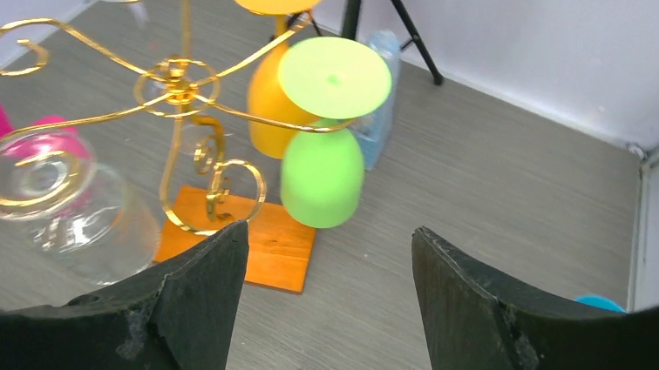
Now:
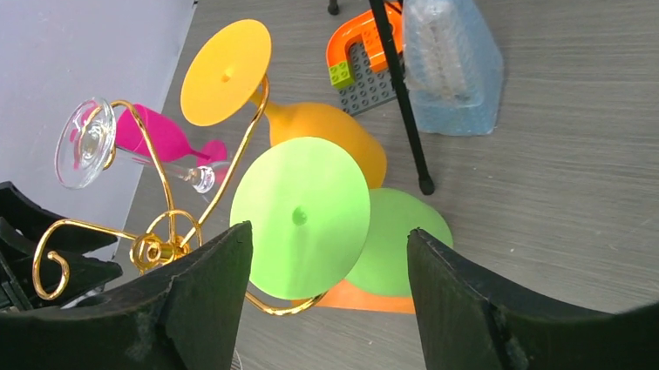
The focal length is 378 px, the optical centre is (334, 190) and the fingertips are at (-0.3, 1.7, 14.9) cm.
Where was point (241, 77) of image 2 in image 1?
[291, 0]
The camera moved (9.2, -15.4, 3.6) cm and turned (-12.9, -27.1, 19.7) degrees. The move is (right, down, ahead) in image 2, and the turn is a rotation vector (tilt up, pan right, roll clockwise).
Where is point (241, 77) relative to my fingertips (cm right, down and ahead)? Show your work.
Same point in image 1: (291, 0)
Lens distortion: small
With the camera's turn undone = (291, 0) rotated by (12.9, 27.1, -19.7) degrees = (388, -128)
Parallax in y = -128 - 77 = -205 px
Pixels from centre = -128 - 190 = -318 px
Depth = (focal length · move down - pixels from centre · move ahead) / parallax = (378 · (-15.4) - (-318) · 3.6) / (-205) = (-5821.2 - (-1144.8)) / (-205) = -4676.4 / (-205) = 22.8 cm
Right of the camera = (x - centre x) · depth / focal length = (241 - 334) · 22.8 / 378 = -5.6 cm
Down from the camera = (y - centre y) · depth / focal length = (77 - 190) · 22.8 / 378 = -6.8 cm
From the fingertips = (right, down, depth) - fingertips = (-5.6, -6.8, 22.8) - (-0.3, 1.7, 14.9) = (-5.3, -8.5, 7.9) cm
Would the fingertips close on that exact spot? no
